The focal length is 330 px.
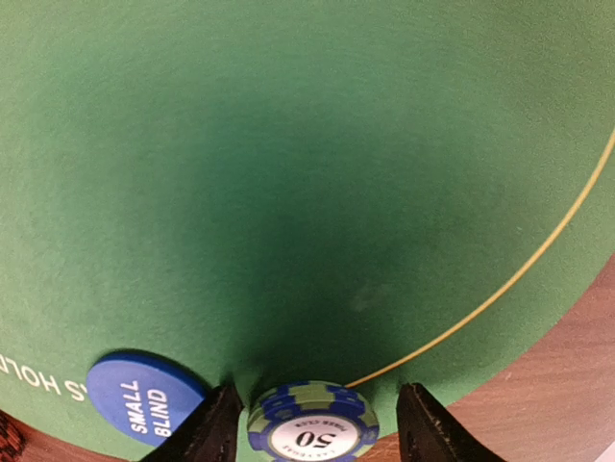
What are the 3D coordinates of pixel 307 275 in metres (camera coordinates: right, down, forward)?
(-0.001, 0.011, 0.080)

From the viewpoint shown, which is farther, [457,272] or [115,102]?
[457,272]

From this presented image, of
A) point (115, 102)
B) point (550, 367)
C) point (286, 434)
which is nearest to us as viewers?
point (115, 102)

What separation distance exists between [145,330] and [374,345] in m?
0.07

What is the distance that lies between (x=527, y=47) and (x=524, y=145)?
0.087ft

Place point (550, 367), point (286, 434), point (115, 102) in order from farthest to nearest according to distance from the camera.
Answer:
1. point (550, 367)
2. point (286, 434)
3. point (115, 102)

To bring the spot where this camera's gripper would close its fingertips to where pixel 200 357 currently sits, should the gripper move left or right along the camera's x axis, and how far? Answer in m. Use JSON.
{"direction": "left", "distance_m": 0.034}

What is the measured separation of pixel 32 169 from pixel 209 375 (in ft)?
0.26

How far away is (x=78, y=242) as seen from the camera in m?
0.07

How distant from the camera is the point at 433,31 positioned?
6.1cm

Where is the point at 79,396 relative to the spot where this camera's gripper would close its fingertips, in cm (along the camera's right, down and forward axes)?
(-9.2, 1.0, 0.0)

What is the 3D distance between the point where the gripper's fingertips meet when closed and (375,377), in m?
0.02

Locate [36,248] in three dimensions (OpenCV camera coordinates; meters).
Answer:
(-0.080, 0.006, 0.071)

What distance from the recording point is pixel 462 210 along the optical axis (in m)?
0.08

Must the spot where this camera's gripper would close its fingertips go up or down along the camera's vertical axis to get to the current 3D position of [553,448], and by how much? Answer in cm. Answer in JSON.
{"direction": "down", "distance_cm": 9.8}

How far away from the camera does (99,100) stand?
0.199 feet

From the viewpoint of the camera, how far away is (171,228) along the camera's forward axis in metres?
0.07

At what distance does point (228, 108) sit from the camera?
6.5 cm

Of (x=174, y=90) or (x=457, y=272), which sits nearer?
(x=174, y=90)

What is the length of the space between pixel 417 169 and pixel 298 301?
44 millimetres

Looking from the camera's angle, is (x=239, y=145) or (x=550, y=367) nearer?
(x=239, y=145)

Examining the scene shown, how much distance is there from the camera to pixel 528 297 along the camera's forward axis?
8.9cm

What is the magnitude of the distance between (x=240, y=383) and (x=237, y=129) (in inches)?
2.88

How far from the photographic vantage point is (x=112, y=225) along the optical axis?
7.1 cm

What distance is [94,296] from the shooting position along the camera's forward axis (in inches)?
3.06

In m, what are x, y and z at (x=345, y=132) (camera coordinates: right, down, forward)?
(0.007, -0.021, 0.068)
